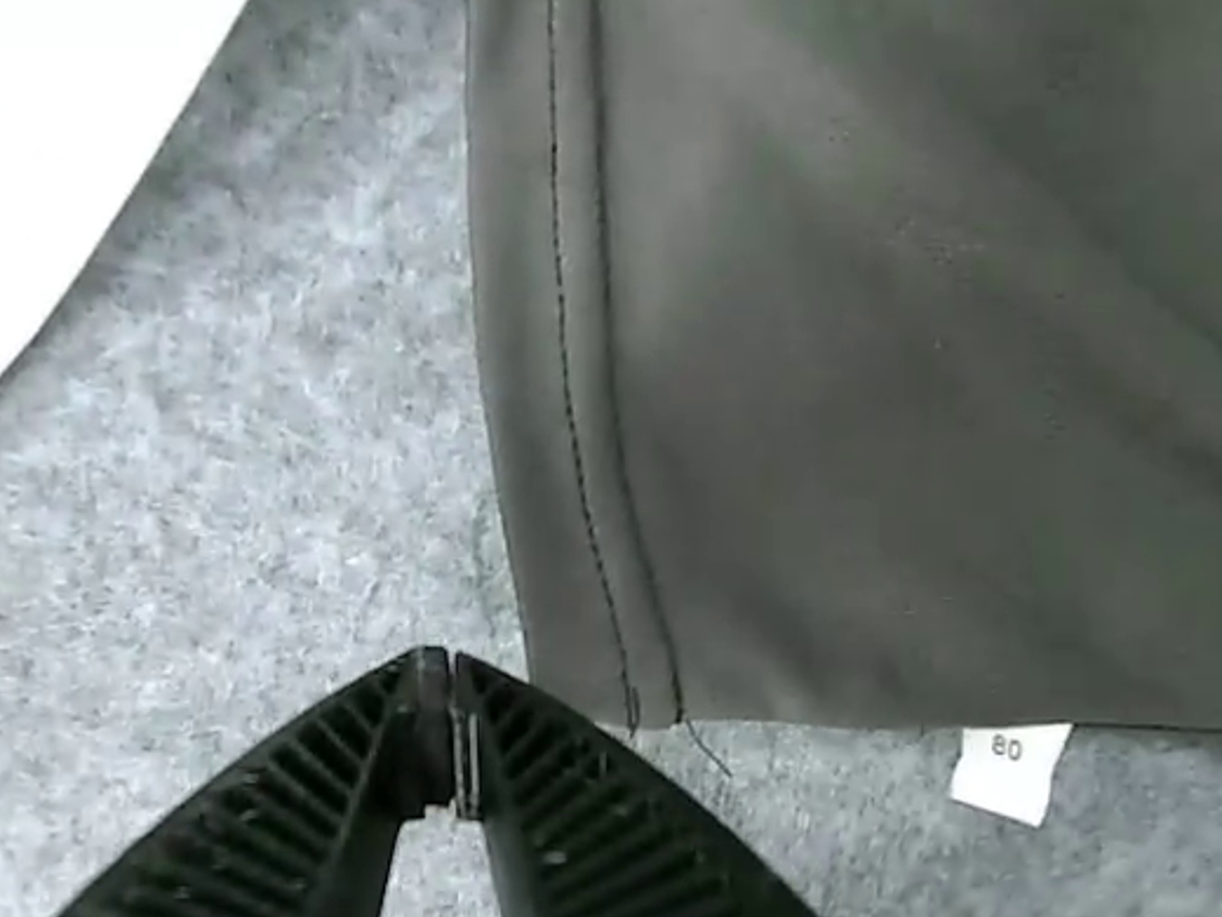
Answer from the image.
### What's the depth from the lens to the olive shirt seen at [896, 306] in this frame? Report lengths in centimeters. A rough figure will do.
about 15 centimeters

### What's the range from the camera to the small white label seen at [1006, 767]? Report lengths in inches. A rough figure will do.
about 7 inches

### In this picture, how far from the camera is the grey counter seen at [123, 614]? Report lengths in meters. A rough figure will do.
about 0.16 meters

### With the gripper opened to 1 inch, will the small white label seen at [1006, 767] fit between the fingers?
yep

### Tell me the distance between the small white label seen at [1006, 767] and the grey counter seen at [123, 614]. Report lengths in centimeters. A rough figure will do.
about 14 centimeters

